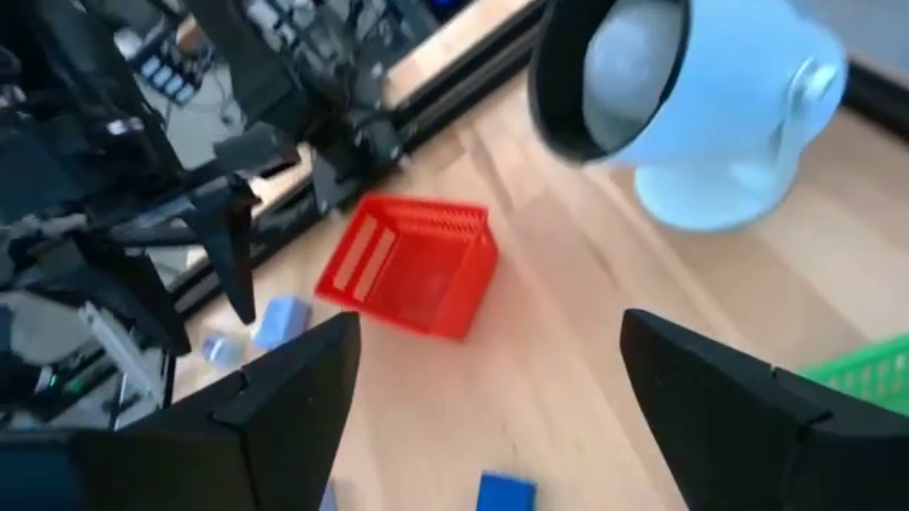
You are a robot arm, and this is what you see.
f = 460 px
If the green basket seen at 867,374 is the target, which direction of camera turn would correct the aim, right or left?
right
Does the left side of the frame lie nearer to the white lamp than the right side does?
no
Would moving the gripper right in the camera's view bring it closer to the white lamp?
yes
The green basket seen at 867,374 never gets reached by a sideways scan starting at the image centre if the scan goes which way, left or right?
left
